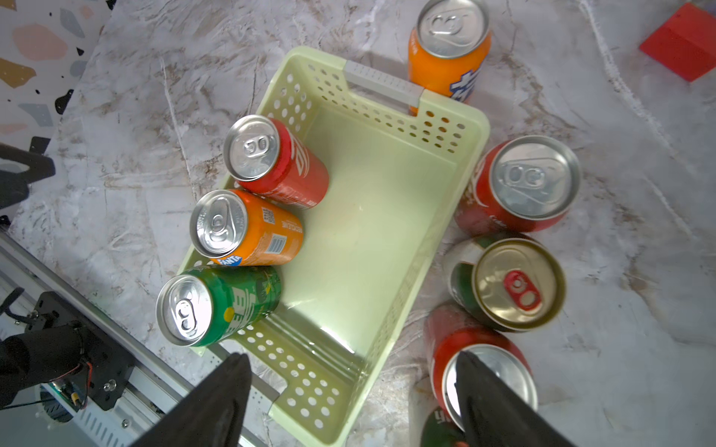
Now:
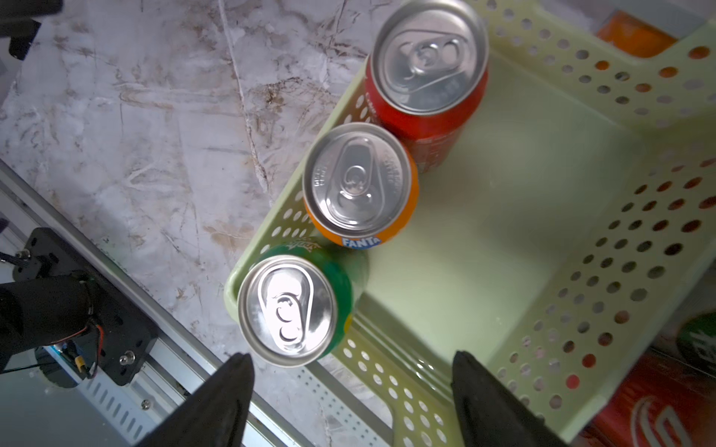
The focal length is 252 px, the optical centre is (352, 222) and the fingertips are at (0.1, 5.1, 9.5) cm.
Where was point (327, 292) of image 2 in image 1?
[206, 294]
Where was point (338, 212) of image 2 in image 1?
[212, 244]
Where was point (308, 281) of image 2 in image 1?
[197, 289]
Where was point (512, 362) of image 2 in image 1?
[385, 335]
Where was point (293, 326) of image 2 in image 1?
[189, 319]
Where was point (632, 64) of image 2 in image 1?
[411, 120]
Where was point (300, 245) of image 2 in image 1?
[197, 268]
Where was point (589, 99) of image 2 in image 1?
[411, 141]
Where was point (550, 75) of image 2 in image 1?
[384, 129]
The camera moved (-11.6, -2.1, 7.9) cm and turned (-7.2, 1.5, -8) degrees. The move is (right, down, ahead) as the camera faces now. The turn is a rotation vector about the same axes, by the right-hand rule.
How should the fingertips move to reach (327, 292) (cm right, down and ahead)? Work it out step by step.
In image 1: (206, 294)
Lens distortion: small
Without the rotation = (206, 294) rotated by (7.2, -1.5, 8) degrees = (194, 241)
Shift in x = 194 - 327 = -133 px
Pixels from centre = 194 - 352 = -158 px
Depth = (focal length · move right - pixels from centre · move ahead) / shift = (252 · (-11.6) - (-158) · 7.9) / (-133) = (-2923.2 - (-1248.2)) / (-133) = -1675 / (-133) = 12.6 cm
Right of the camera ≈ -1.3 cm
Down from the camera ≈ 3.3 cm
Offset = (right, down, depth) - fingertips = (-1.3, 3.3, 12.6) - (0.1, 5.1, 9.5) = (-1.4, -1.8, 3.1) cm
Between the fingers? no
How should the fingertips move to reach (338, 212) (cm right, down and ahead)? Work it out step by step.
In image 1: (212, 244)
Lens distortion: small
Without the rotation = (212, 244) rotated by (7.2, -1.5, 8) degrees = (203, 192)
Shift in x = 203 - 338 = -135 px
Pixels from centre = 203 - 352 = -149 px
Depth = (focal length · move right - pixels from centre · move ahead) / shift = (252 · (-11.6) - (-149) · 7.9) / (-135) = (-2923.2 - (-1177.1)) / (-135) = -1746.1 / (-135) = 12.9 cm
Right of the camera = (x - centre x) · depth / focal length = (338 - 352) · 12.9 / 252 = -0.7 cm
Down from the camera = (y - centre y) · depth / focal length = (212 - 222) · 12.9 / 252 = -0.5 cm
Offset = (right, down, depth) - fingertips = (-0.7, -0.5, 12.9) - (0.1, 5.1, 9.5) = (-0.8, -5.6, 3.4) cm
Between the fingers? no
